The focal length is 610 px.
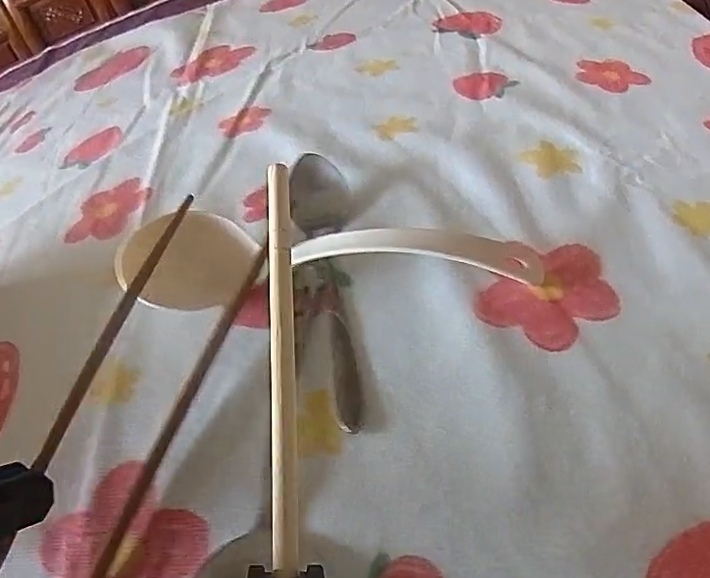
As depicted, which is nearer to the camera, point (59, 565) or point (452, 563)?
point (452, 563)

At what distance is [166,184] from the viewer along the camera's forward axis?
33.2 centimetres

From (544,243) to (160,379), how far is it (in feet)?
0.536

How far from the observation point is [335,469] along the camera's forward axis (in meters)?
0.186

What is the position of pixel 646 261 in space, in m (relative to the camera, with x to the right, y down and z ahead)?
(0.115, -0.016, 0.221)

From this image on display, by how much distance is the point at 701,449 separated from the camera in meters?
0.164

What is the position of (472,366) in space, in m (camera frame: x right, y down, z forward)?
(0.040, 0.025, 0.203)

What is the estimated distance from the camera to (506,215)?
0.252 m

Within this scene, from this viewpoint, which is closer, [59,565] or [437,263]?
[59,565]

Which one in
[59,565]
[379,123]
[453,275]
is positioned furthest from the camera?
[379,123]

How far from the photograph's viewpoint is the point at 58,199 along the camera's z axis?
36.1cm

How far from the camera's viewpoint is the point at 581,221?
0.795ft

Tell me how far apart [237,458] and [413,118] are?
208mm

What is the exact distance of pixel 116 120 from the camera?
423 mm

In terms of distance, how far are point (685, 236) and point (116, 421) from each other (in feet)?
0.802

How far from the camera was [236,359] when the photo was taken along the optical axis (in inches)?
8.96

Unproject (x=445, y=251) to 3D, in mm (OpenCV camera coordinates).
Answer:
(33, -14, 218)

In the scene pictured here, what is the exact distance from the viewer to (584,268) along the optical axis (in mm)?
224

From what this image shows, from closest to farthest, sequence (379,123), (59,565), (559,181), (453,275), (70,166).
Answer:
1. (59,565)
2. (453,275)
3. (559,181)
4. (379,123)
5. (70,166)

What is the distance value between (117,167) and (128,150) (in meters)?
0.018

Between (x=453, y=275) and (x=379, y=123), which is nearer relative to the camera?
(x=453, y=275)

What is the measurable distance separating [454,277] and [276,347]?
0.331 feet

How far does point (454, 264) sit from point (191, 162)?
180mm
